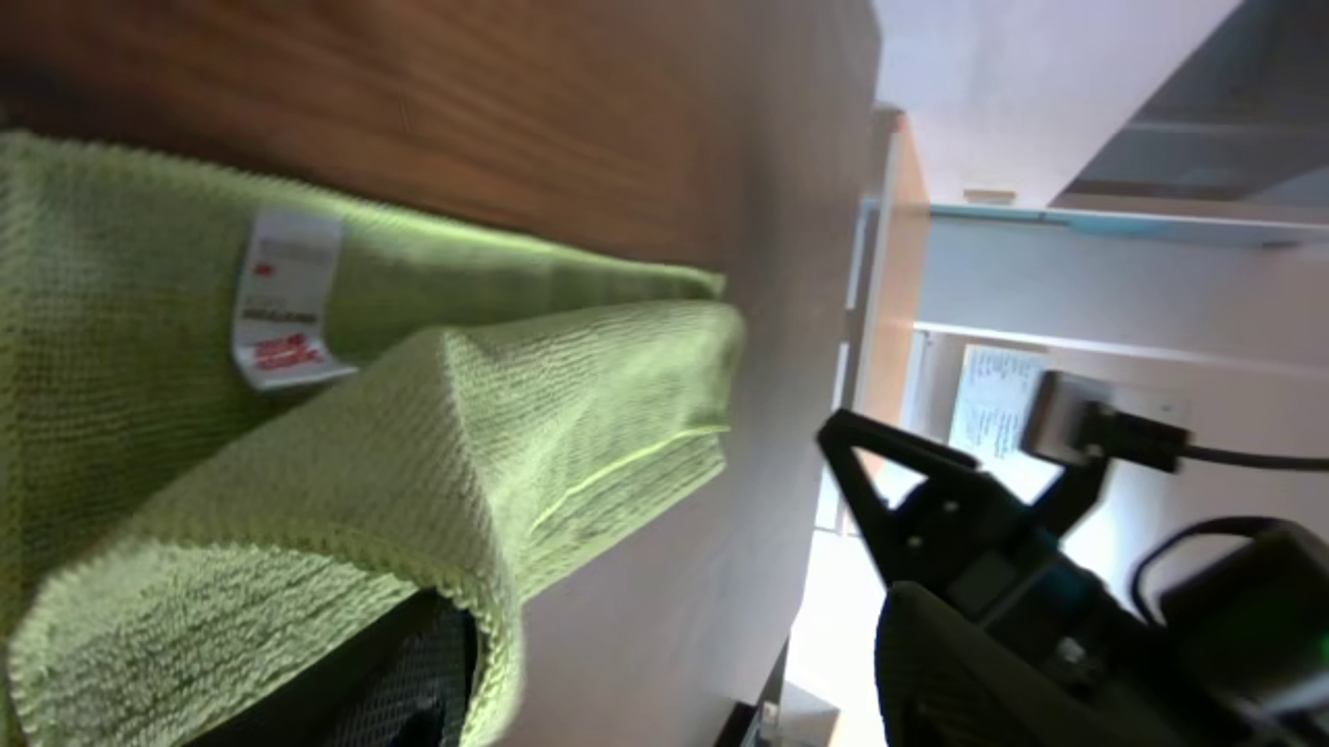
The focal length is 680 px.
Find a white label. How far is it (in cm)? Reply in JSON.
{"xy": [279, 349], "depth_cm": 14.2}
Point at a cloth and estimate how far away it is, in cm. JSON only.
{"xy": [229, 517], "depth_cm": 9.6}
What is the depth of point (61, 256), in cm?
10.5
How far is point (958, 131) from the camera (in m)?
1.360
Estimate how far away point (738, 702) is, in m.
0.703
